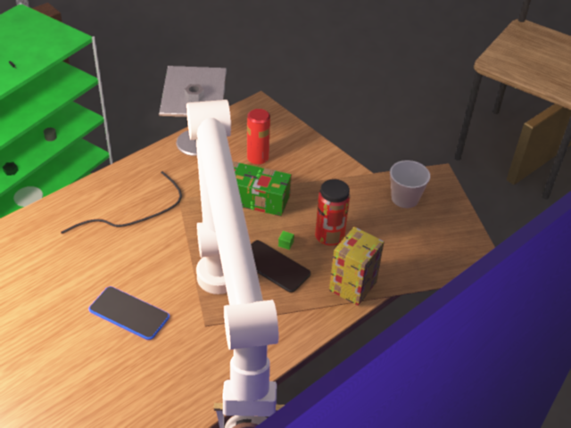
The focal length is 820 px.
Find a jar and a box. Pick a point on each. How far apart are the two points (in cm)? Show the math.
Jar: at (332, 212), depth ≈ 170.8 cm
Box: at (356, 266), depth ≈ 159.9 cm
Offset in the image plane ≈ 11.2 cm
Depth offset = 170.8 − 159.9 = 10.9 cm
Straight-line distance = √(offset in the image plane² + depth offset²) = √(11.2² + 10.9²) = 15.6 cm
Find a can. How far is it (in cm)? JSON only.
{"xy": [258, 135], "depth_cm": 190.0}
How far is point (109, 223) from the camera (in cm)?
180.0
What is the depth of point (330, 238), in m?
1.764
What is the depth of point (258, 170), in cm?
184.8
